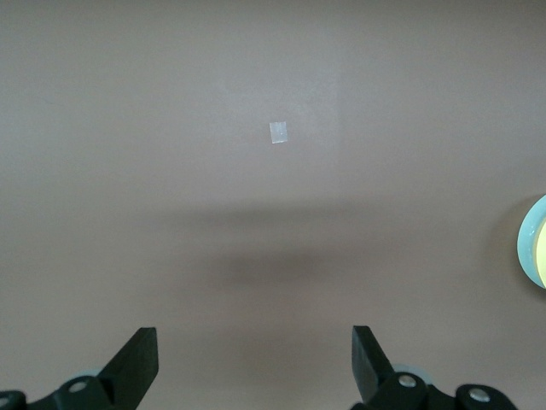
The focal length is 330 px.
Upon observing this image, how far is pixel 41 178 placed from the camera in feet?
1.67

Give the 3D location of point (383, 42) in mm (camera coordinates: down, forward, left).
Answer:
(-240, 474, -156)

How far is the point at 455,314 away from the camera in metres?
0.54

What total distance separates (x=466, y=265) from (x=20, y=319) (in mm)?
740

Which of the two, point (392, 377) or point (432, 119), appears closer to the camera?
point (392, 377)

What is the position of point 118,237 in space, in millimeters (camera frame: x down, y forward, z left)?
(46, 525, 251)

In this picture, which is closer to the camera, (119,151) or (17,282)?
(119,151)

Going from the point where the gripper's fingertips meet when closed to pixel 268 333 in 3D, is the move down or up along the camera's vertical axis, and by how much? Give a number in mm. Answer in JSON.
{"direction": "down", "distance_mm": 145}

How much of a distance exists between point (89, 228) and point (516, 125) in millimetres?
677

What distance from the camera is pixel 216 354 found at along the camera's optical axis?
0.56m

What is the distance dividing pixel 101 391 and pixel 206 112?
0.44 m

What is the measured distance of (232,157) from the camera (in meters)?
0.50

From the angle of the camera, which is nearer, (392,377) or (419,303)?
(392,377)

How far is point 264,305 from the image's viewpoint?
0.54m

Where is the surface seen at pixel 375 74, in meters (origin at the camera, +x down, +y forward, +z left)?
(-0.196, 0.481, -0.146)

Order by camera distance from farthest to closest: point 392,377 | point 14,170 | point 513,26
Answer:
1. point 14,170
2. point 513,26
3. point 392,377

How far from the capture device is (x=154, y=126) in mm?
496

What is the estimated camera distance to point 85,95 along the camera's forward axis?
1.602ft

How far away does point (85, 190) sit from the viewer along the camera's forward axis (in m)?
0.51

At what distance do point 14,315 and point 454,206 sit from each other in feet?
2.43

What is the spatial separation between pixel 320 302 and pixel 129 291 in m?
0.31

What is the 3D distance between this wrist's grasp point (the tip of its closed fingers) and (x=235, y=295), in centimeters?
38.7

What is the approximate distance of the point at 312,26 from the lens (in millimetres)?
471

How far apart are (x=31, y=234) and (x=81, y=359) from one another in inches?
8.92

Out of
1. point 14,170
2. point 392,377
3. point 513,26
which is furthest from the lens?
point 14,170

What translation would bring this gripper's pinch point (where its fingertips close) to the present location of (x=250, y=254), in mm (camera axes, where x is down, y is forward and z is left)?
(10, 363, 30)

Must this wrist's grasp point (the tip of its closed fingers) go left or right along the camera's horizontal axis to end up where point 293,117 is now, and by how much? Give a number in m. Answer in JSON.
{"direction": "right", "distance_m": 0.037}
